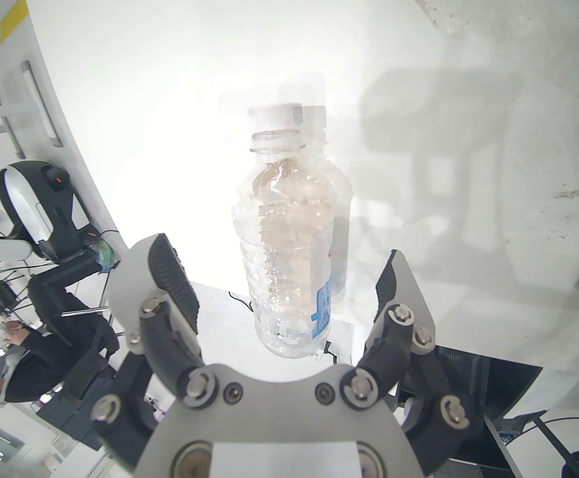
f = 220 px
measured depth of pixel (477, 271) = 14.5 centimetres.
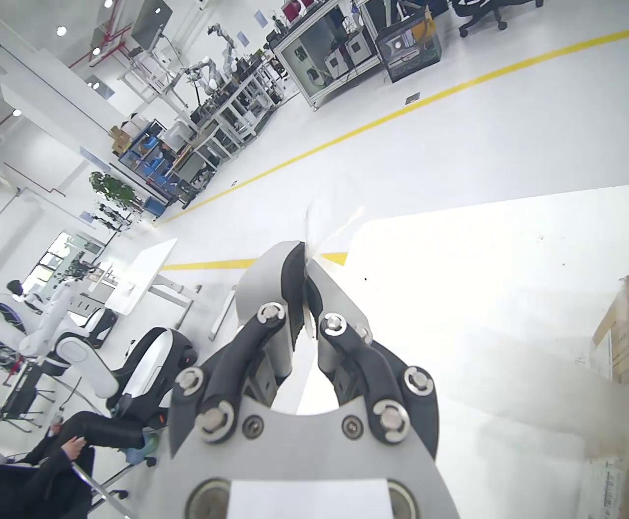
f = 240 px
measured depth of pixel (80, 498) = 102.6 centimetres.
